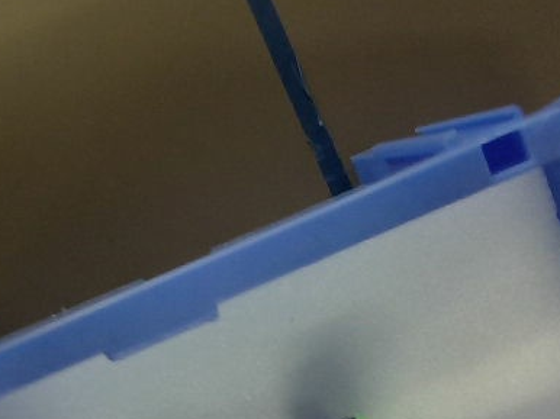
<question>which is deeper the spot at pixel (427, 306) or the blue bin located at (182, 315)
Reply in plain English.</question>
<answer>The spot at pixel (427, 306) is the more distant one.</answer>
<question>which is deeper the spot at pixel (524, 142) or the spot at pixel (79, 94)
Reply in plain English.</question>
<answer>The spot at pixel (79, 94) is the more distant one.</answer>
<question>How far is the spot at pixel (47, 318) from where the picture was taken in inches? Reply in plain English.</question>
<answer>It's about 11.5 inches away.</answer>
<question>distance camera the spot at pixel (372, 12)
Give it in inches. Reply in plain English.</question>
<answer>About 11.9 inches from the camera.</answer>
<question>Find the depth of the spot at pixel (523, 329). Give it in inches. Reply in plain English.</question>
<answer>Depth: 12.3 inches.</answer>
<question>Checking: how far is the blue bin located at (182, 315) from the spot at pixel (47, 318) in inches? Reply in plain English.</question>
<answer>Around 5.8 inches.</answer>
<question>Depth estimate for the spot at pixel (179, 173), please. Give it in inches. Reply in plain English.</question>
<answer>Roughly 11.7 inches.</answer>
